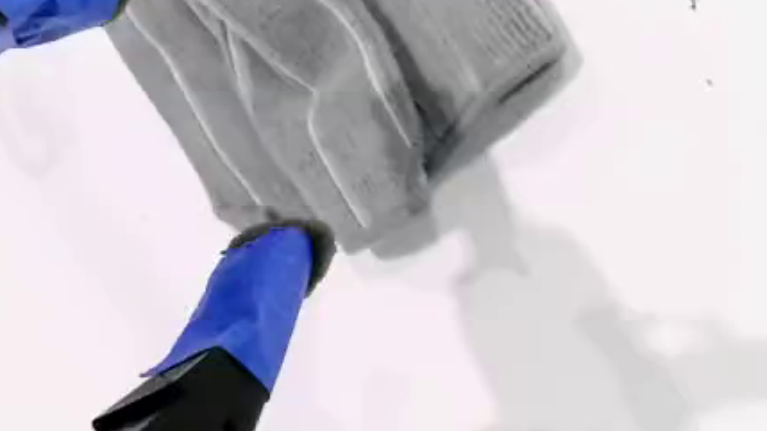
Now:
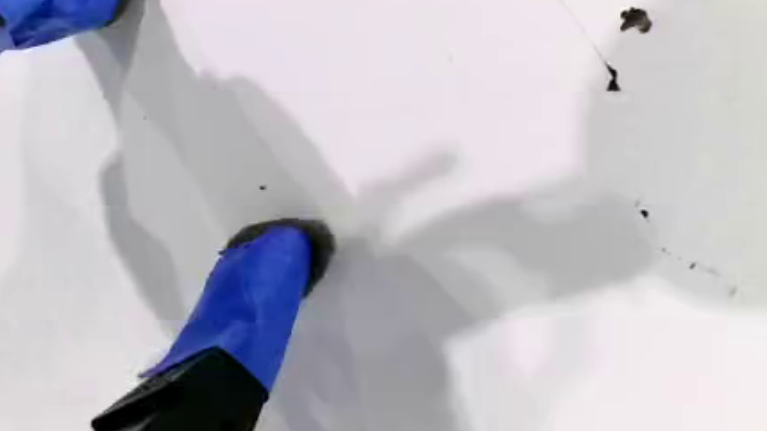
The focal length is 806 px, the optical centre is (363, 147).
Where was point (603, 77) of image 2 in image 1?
[686, 2]
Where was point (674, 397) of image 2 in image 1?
[735, 207]
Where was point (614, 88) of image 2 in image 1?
[692, 7]
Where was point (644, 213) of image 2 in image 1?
[712, 83]
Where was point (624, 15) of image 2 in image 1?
out of view
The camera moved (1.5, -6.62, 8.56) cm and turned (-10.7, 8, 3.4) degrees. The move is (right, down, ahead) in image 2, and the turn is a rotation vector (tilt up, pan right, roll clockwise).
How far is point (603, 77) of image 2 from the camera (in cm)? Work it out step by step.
Match in image 1: (686, 2)
Lens distortion: small
Corrected for the turn = (686, 2) rotated by (10.7, -8, -3.4) degrees = (561, -167)
Shift in y = -167 - 77 = -244 px
Pixels from centre = -167 - 147 = -314 px
Depth = (focal length × move down - pixels from centre × move ahead) / shift = (806 × (-6.62) - (-314) × 8.56) / (-244) = (-5335.72 - (-2687.84)) / (-244) = -2647.88 / (-244) = 10.9 cm
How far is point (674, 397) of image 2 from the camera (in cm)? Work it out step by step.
Match in image 1: (735, 207)
Lens distortion: small
Corrected for the turn = (735, 207) rotated by (10.7, -8, -3.4) degrees = (606, 39)
Shift in y = 39 - 397 = -358 px
Pixels from centre = 39 - 147 = -108 px
Depth = (focal length × move down - pixels from centre × move ahead) / shift = (806 × (-6.62) - (-108) × 8.56) / (-358) = (-5335.72 - (-924.48)) / (-358) = -4411.24 / (-358) = 12.3 cm
